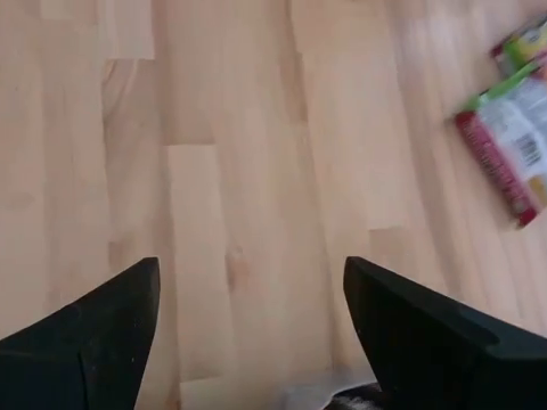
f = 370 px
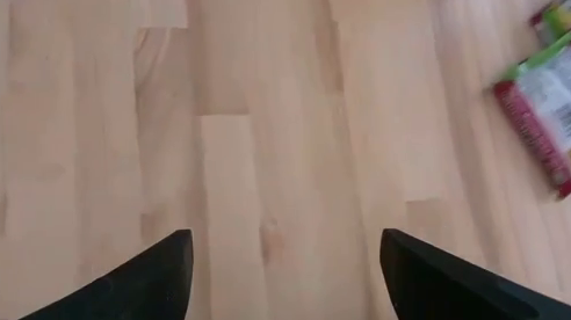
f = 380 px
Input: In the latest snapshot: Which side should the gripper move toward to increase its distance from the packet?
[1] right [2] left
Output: [2] left
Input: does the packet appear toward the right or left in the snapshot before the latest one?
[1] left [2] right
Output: [2] right
